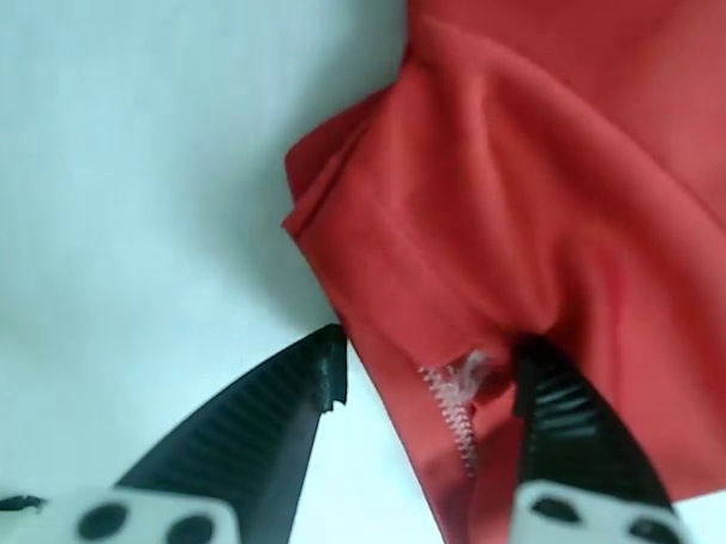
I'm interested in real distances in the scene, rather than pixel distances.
A straight line from the spot at pixel (445, 391) to the spot at pixel (293, 167) would be 2.3 in long.
The camera's distance to the spot at pixel (640, 120) comes out to 3.8 in.
As the crow flies, the spot at pixel (571, 537) to the spot at pixel (640, 120) is 2.8 in.
The 3D distance between the spot at pixel (667, 334) and the spot at pixel (634, 484) comes to 1.9 in.
Comparing the spot at pixel (571, 537) with the spot at pixel (293, 167), the nearer to the camera is the spot at pixel (571, 537).
The distance from the camera to the spot at pixel (445, 391) is 4.7 in.
Of the spot at pixel (667, 334) and the spot at pixel (187, 50), the camera is closer to the spot at pixel (187, 50).
The camera is separated from the spot at pixel (634, 484) by 3.2 in.
